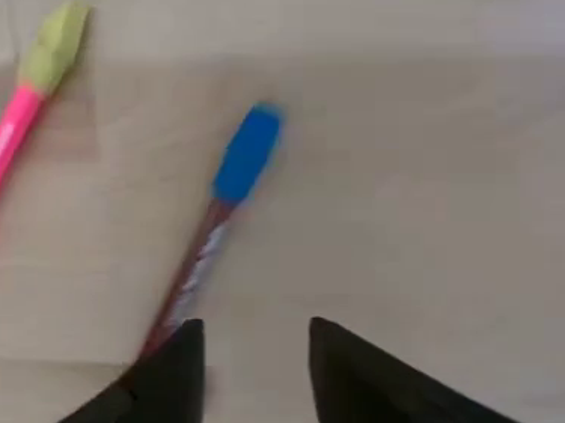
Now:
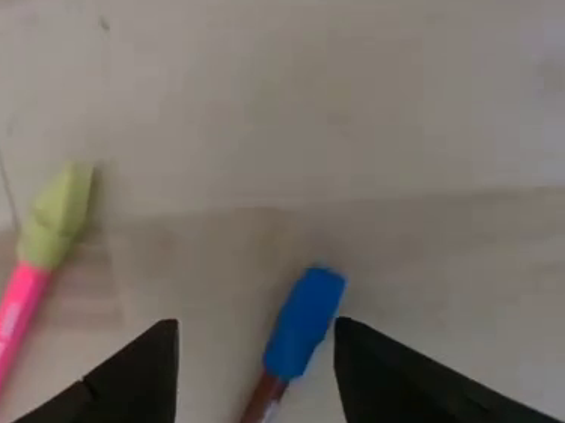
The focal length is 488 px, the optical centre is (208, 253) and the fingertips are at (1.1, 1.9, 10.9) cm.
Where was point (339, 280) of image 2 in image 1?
[276, 121]
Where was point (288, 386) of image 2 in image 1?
[233, 210]
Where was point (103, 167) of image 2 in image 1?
[95, 13]
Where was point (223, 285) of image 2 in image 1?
[184, 122]
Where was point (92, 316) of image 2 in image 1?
[73, 149]
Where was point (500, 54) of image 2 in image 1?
out of view
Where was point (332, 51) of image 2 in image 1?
out of view
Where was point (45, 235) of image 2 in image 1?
[43, 55]
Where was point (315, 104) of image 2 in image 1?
out of view
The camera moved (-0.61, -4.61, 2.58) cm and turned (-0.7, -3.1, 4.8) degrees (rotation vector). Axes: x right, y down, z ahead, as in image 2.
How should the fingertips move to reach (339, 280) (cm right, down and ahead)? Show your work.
In image 1: (276, 121)
Lens distortion: small
Without the rotation = (276, 121) rotated by (0.7, 3.1, -4.8) degrees = (292, 107)
Parallax in y = 107 − 280 = -173 px
Pixels from centre = 107 − 253 = -146 px
Depth = (focal length × move down − pixels from centre × move ahead) ÷ parallax = (488 × (-4.61) − (-146) × 2.58) ÷ (-173) = (-2249.68 − (-376.68)) ÷ (-173) = -1873 ÷ (-173) = 10.8 cm
Right of the camera = (x − centre x) × depth ÷ focal length = (339 − 208) × 10.8 ÷ 488 = 2.9 cm
Down from the camera = (y − centre y) × depth ÷ focal length = (280 − 253) × 10.8 ÷ 488 = 0.6 cm
From the fingertips = (right, down, depth) − fingertips = (2.9, 0.6, 10.8) − (1.1, 1.9, 10.9) = (1.8, -1.3, -0.1) cm
Between the fingers? maybe
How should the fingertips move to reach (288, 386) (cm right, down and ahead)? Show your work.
In image 1: (233, 210)
Lens distortion: small
Without the rotation = (233, 210) rotated by (0.7, 3.1, -4.8) degrees = (256, 201)
Parallax in y = 201 − 386 = -185 px
Pixels from centre = 201 − 253 = -52 px
Depth = (focal length × move down − pixels from centre × move ahead) ÷ parallax = (488 × (-4.61) − (-52) × 2.58) ÷ (-185) = (-2249.68 − (-134.16)) ÷ (-185) = -2115.52 ÷ (-185) = 11.4 cm
Right of the camera = (x − centre x) × depth ÷ focal length = (288 − 208) × 11.4 ÷ 488 = 1.9 cm
Down from the camera = (y − centre y) × depth ÷ focal length = (386 − 253) × 11.4 ÷ 488 = 3.1 cm
From the fingertips = (right, down, depth) − fingertips = (1.9, 3.1, 11.4) − (1.1, 1.9, 10.9) = (0.8, 1.2, 0.5) cm
Between the fingers? maybe
